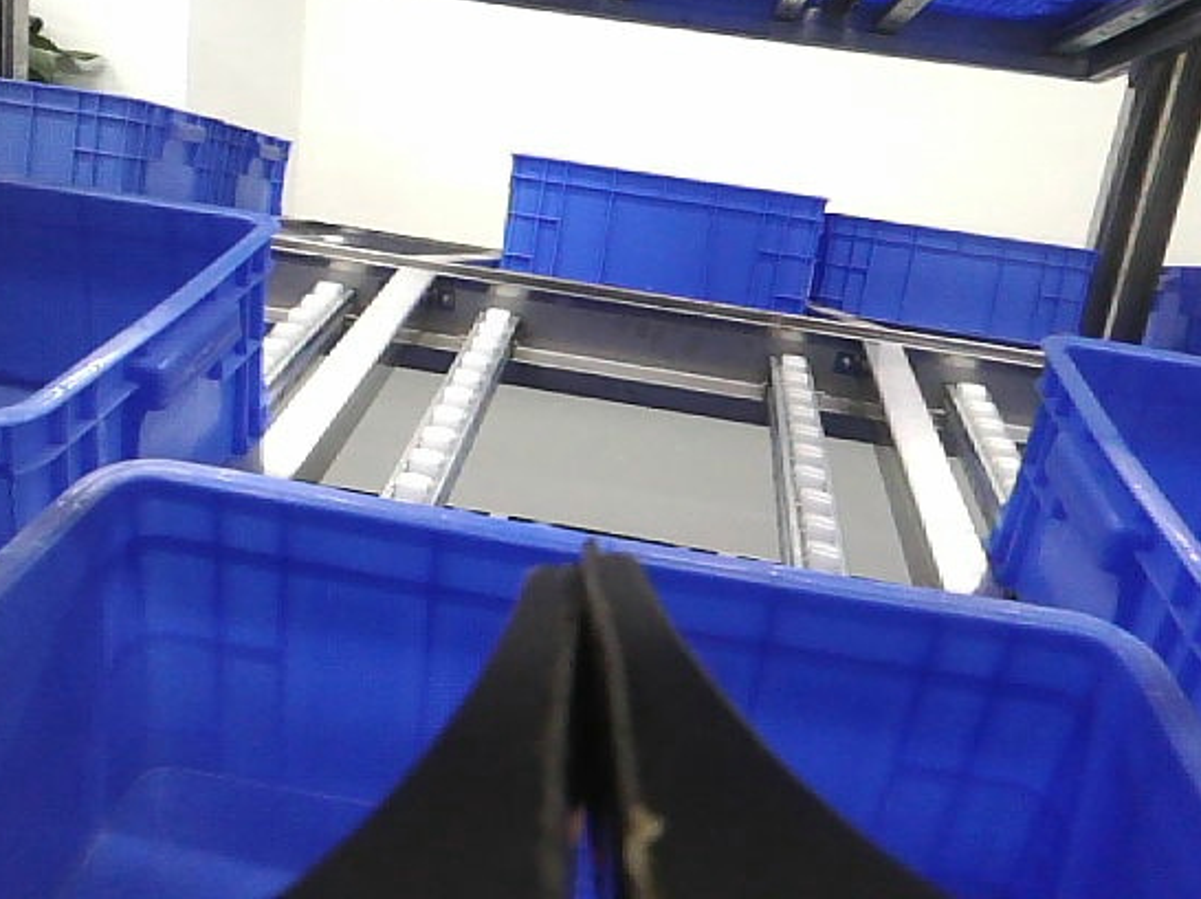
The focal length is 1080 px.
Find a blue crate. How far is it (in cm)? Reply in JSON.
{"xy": [733, 245], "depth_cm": 148.8}
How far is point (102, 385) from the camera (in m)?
0.541
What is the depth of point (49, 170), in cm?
155.5
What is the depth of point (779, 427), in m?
0.975
